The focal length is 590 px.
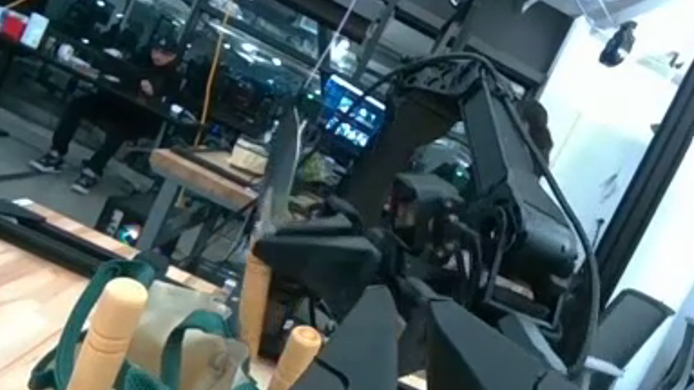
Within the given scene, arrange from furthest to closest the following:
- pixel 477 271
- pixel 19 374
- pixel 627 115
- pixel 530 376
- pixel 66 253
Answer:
pixel 627 115
pixel 66 253
pixel 19 374
pixel 477 271
pixel 530 376

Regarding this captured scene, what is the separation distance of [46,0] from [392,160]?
165.42 inches

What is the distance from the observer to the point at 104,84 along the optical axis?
4.002m

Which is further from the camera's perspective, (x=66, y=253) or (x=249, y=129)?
(x=249, y=129)

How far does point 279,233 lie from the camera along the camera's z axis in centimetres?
38.2

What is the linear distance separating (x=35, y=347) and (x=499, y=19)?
424.1cm

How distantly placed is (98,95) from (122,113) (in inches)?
7.77

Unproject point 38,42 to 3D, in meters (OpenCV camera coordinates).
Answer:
(-2.009, -0.990, 3.945)

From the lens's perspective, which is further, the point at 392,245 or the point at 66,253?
the point at 66,253

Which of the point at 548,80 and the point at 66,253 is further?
the point at 548,80

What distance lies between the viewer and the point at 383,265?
0.363 metres

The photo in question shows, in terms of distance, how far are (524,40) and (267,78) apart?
1.890 m

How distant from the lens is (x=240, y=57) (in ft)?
13.507

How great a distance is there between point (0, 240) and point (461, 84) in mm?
586

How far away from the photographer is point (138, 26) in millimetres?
4061

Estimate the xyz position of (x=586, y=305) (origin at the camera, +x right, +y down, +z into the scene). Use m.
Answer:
(0.156, 0.072, 0.372)

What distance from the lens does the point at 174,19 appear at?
4.080 metres

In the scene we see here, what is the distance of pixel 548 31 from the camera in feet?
14.094

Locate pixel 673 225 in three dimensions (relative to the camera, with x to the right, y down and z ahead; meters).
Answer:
(2.037, 0.193, 3.564)

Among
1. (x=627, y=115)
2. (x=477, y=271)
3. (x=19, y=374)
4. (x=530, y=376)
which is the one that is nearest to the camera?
(x=530, y=376)

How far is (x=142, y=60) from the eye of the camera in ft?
13.276

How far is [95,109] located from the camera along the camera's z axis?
158.27 inches

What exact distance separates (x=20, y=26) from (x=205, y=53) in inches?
45.60
